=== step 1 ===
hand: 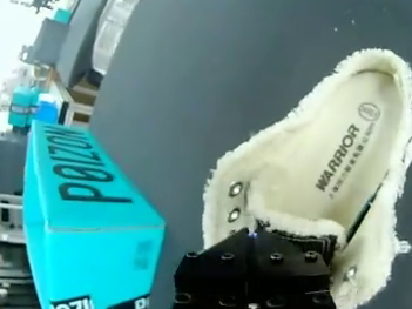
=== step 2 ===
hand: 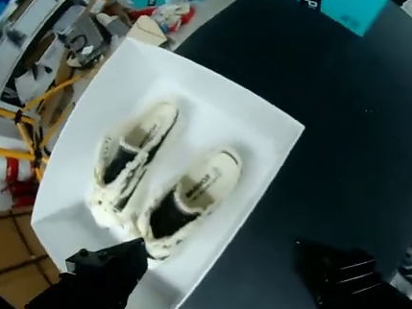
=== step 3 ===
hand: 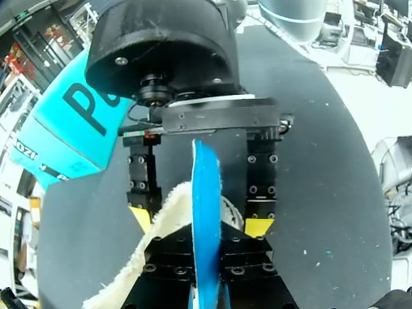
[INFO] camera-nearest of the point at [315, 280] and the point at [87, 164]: The point at [315, 280]
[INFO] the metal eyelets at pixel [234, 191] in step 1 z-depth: 14 centimeters
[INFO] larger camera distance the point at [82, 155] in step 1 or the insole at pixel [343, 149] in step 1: The point at [82, 155] in step 1
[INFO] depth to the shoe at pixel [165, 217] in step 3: 12 centimeters
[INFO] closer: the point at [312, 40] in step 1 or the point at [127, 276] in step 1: The point at [312, 40] in step 1
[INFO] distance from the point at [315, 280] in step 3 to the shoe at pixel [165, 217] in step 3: 15 centimeters
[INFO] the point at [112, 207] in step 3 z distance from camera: 20 centimeters
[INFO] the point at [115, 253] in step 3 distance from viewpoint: 16 centimeters
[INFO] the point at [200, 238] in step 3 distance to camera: 7 centimeters
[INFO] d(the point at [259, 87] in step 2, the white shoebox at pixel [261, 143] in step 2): 11 centimeters
